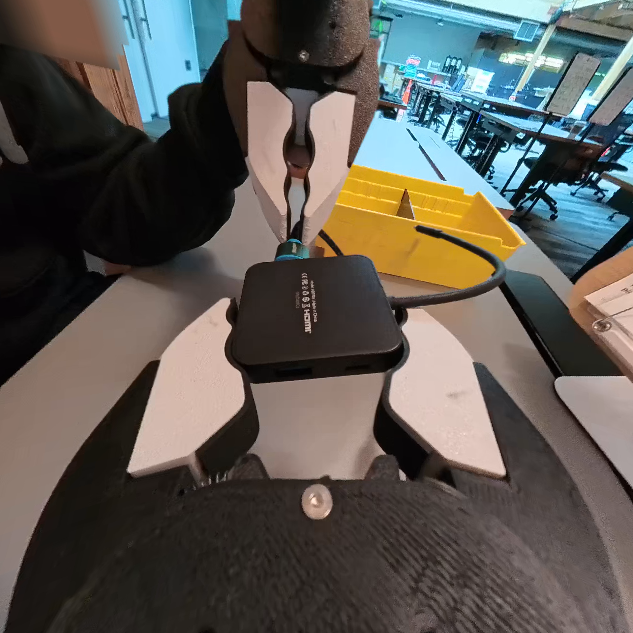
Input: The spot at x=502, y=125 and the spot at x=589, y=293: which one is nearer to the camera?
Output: the spot at x=589, y=293
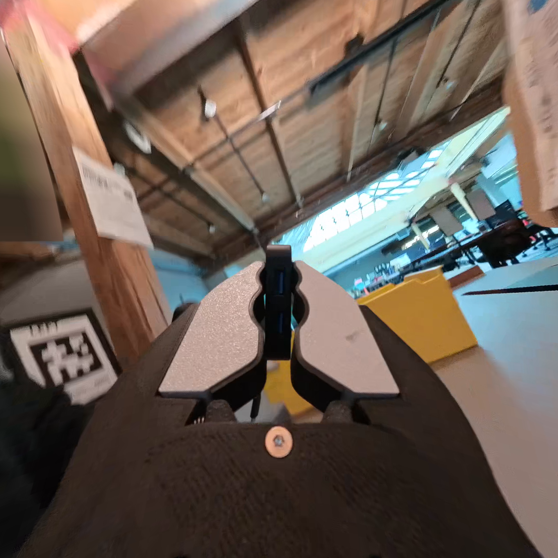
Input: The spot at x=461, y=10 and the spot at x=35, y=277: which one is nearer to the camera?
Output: the spot at x=461, y=10
